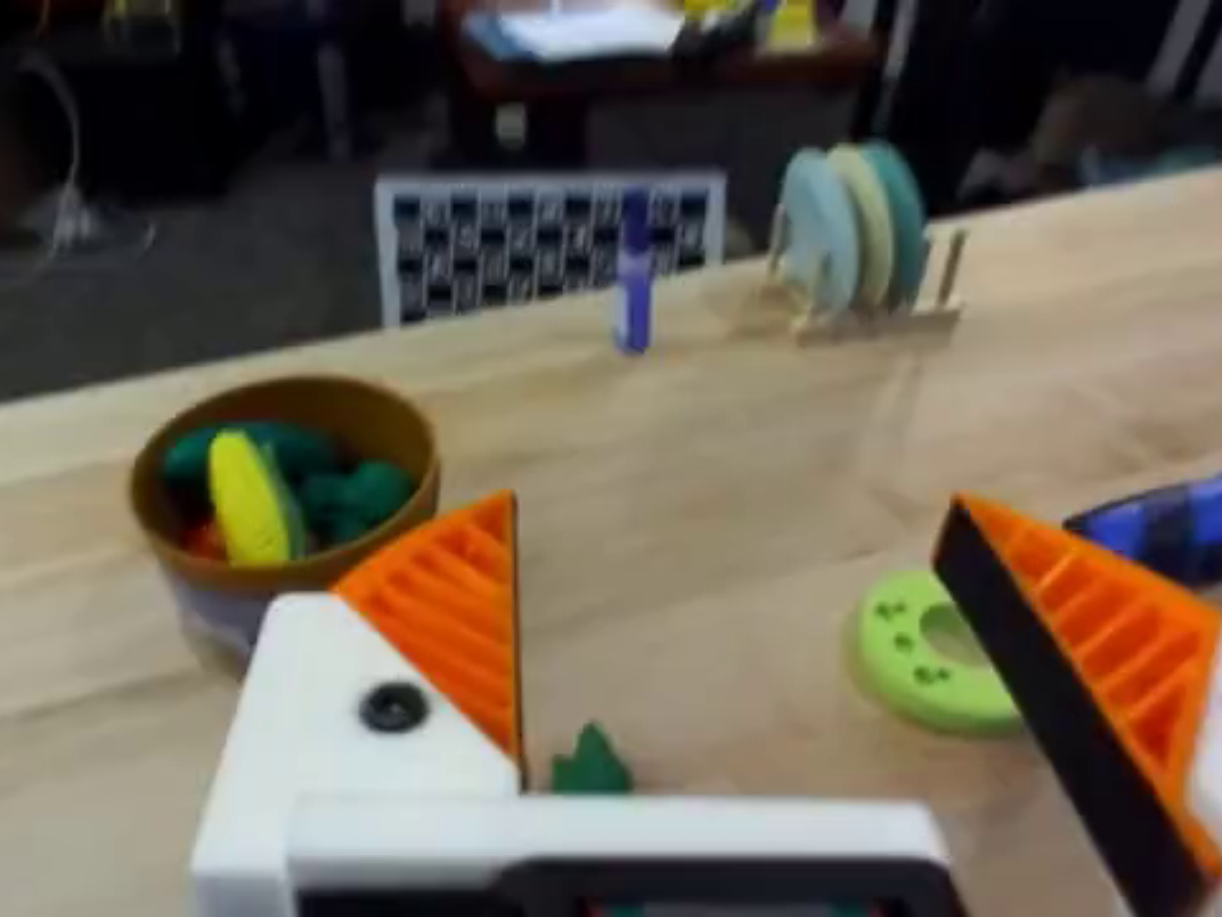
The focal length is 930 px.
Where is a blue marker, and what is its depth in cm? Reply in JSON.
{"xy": [632, 309], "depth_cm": 64.1}
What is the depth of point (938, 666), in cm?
42.1
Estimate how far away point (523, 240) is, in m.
1.704
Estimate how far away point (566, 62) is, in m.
1.445
